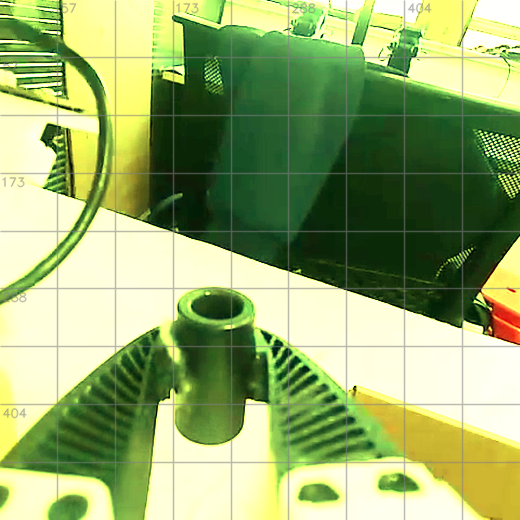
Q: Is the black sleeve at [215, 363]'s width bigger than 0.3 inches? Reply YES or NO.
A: YES
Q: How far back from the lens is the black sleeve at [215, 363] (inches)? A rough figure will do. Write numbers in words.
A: Five inches
